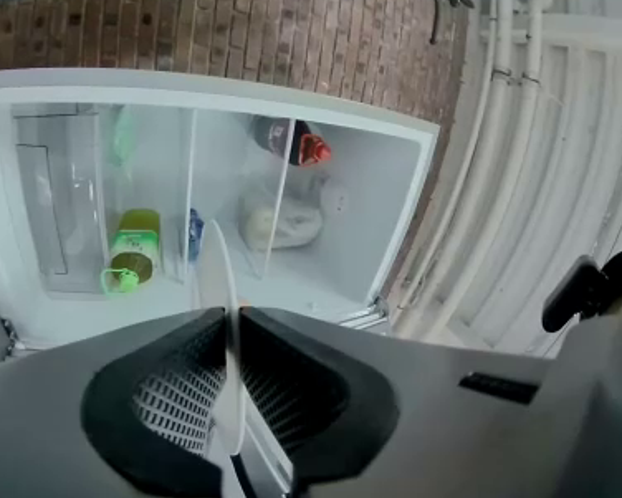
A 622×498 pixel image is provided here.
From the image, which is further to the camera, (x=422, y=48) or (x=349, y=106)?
(x=422, y=48)

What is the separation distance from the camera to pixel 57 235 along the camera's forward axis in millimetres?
298

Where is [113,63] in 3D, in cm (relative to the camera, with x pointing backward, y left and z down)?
(-44.0, 55.6, -53.2)

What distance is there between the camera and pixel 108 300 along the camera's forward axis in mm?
424

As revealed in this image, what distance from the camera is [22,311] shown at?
268mm

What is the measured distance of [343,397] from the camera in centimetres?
6.6

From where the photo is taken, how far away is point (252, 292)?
600 mm

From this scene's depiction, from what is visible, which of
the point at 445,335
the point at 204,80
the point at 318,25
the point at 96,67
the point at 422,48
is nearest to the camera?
the point at 204,80

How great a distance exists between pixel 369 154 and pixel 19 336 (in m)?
0.831

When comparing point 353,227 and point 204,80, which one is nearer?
point 204,80

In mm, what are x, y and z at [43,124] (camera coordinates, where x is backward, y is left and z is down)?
(-197, 384, -165)

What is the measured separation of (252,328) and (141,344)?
45mm

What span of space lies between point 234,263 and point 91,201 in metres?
0.401

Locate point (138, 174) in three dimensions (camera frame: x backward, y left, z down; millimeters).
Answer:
(-565, 479, -195)

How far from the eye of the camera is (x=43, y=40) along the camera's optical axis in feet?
0.900

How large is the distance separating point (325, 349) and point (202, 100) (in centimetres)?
28.0

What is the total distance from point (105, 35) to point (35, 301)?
2.477ft

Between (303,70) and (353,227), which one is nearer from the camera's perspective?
(353,227)

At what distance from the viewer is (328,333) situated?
3.70 inches

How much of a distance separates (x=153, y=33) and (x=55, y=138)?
0.535 meters

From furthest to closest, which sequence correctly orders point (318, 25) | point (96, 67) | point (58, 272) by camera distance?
point (318, 25), point (96, 67), point (58, 272)

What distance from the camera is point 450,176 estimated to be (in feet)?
4.889

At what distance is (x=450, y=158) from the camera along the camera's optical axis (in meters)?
1.458
